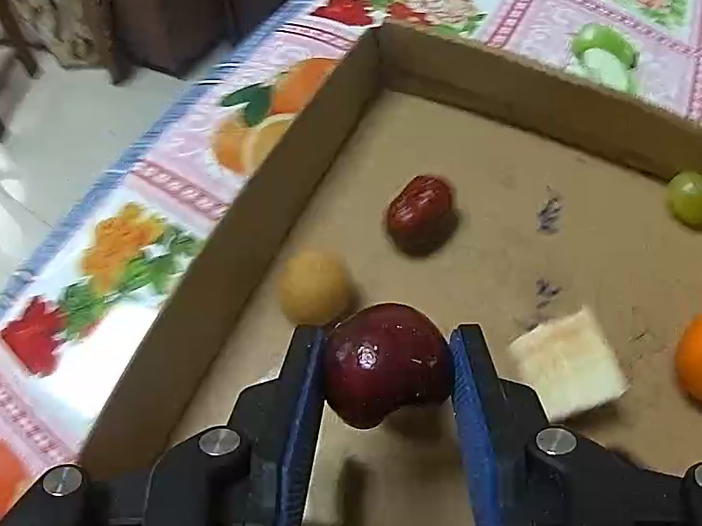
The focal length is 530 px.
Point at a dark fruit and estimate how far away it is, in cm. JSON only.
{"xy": [385, 360], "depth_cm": 10.5}
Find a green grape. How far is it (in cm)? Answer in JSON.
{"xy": [692, 196], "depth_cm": 21.1}
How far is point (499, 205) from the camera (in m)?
0.22
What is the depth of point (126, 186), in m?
0.23
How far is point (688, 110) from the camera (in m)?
0.27
